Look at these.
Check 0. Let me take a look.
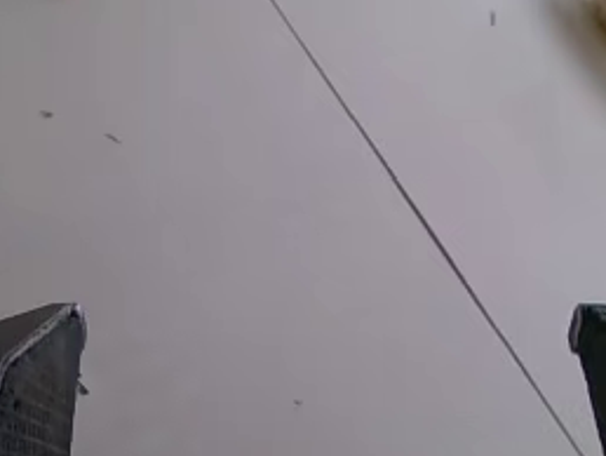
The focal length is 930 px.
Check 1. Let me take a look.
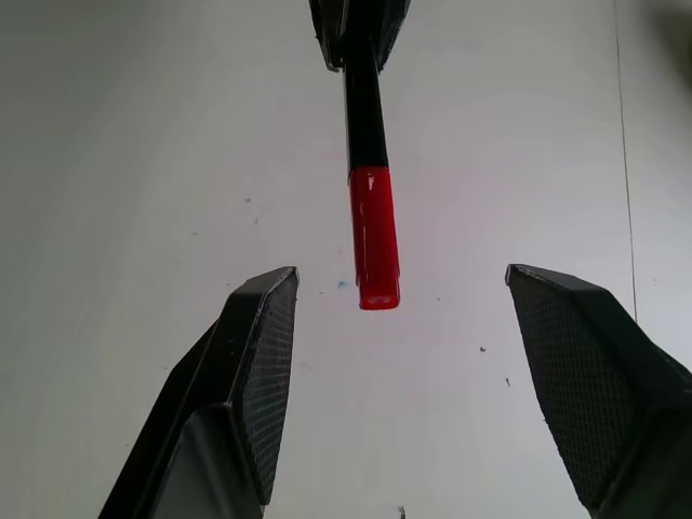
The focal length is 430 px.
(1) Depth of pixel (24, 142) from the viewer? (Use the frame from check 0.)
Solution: 246 millimeters, roughly.
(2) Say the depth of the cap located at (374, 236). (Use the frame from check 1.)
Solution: Maybe 104 millimeters.
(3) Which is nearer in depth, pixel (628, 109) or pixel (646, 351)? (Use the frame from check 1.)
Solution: Pixel (646, 351) is the nearer one.
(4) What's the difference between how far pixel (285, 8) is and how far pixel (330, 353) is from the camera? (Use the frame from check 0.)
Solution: I'd say 85 millimeters.
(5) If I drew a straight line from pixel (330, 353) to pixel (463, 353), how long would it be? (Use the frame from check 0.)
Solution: It comes to 57 millimeters.
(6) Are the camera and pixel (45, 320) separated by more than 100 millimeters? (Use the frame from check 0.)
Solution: no
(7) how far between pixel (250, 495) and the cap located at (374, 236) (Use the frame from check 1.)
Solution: It comes to 61 millimeters.
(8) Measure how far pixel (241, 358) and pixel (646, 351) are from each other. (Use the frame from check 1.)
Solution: Estimated: 61 millimeters.
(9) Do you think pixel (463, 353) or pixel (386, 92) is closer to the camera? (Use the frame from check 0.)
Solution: Pixel (463, 353) is the nearer one.
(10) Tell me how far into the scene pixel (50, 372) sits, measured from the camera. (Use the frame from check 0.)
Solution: Roughly 84 millimeters.
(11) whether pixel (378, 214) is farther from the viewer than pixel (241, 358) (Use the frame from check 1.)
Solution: yes
